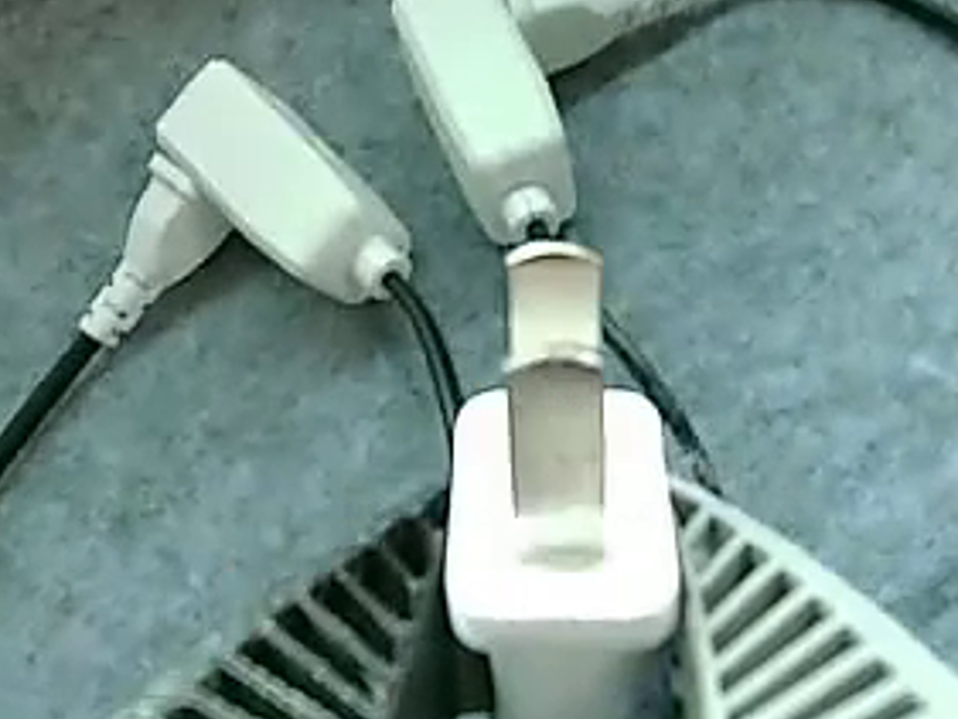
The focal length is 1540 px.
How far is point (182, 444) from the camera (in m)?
0.299
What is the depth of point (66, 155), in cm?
33.2
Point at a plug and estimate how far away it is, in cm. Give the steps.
Location: (236, 144)
Edge pixels: (184, 92), (384, 292)
Apparent size = sqrt((384 - 184)**2 + (292 - 92)**2) = 283 px
Physical size ~ 5.5 cm
Depth = focal length * physical size / apparent size = 1540 * 5.5 / 283 = 29.9 cm
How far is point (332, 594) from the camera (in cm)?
11.5
